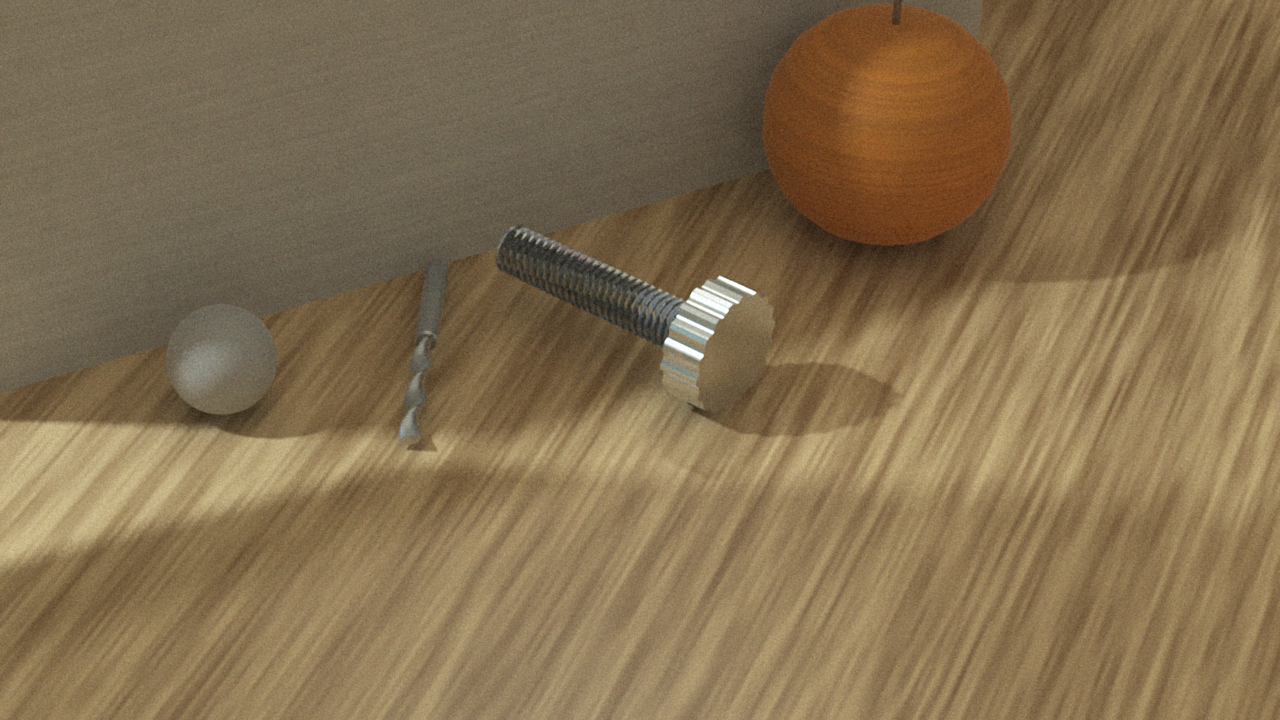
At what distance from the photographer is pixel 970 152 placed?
41.49 inches

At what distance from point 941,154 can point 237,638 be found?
0.277m

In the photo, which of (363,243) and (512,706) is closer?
(512,706)

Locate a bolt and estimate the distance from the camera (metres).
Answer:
(689,334), 0.990 metres

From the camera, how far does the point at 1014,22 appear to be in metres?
1.218

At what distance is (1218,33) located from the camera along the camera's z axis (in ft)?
3.991

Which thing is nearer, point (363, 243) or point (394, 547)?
point (394, 547)

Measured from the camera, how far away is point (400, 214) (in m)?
1.054

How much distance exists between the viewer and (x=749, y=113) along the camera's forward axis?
43.72 inches

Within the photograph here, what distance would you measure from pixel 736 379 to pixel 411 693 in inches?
6.42

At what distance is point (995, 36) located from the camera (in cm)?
120.8

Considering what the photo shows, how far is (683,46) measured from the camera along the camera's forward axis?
108.0 cm

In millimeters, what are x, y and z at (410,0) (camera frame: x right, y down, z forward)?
(-68, -107, 1014)

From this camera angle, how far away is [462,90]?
1042 mm

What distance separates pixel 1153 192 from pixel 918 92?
11.8 cm

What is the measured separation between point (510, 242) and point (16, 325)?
0.151 m

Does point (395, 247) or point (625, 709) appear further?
point (395, 247)

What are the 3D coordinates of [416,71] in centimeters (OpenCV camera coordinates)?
(-6.7, -8.7, 102.8)
